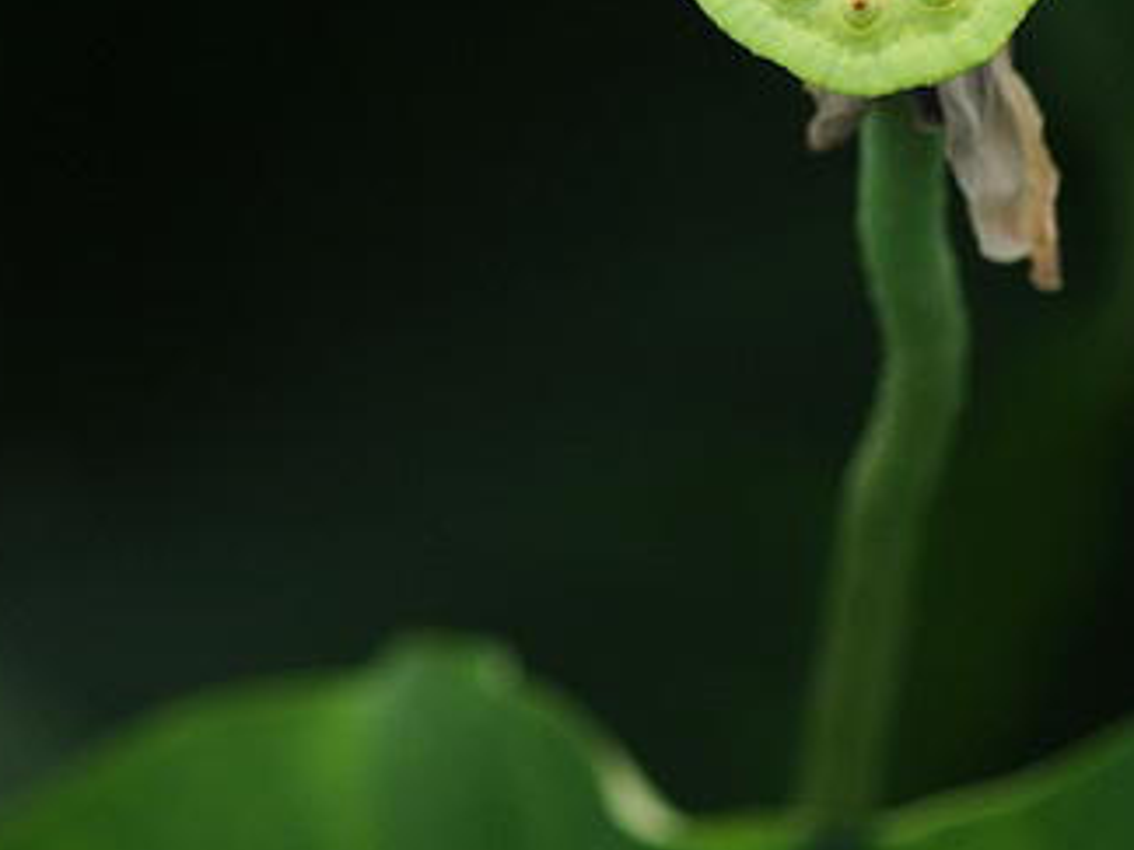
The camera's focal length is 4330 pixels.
Query: How much jaw opening does the green stem at (887, 466) require, in centimeters?
Result: 1.3 cm
Query: Tell me the distance from the camera to the green stem at (887, 466). Report lengths in centimeters.
Result: 65.7 cm
